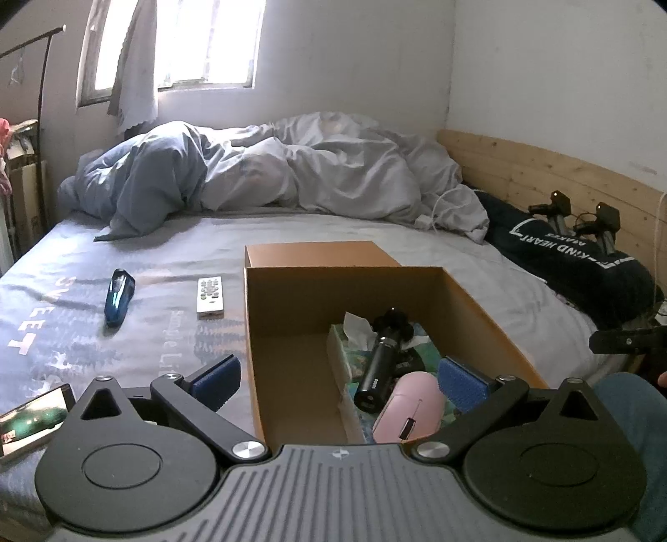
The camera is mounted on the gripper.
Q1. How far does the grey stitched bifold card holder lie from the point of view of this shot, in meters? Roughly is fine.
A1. grey stitched bifold card holder not visible

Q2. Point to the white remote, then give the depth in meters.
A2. 209,295, 0.49 m

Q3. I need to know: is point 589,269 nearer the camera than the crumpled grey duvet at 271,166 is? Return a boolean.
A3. true

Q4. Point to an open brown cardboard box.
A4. 291,299

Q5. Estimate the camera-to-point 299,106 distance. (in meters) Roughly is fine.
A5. 1.28 m

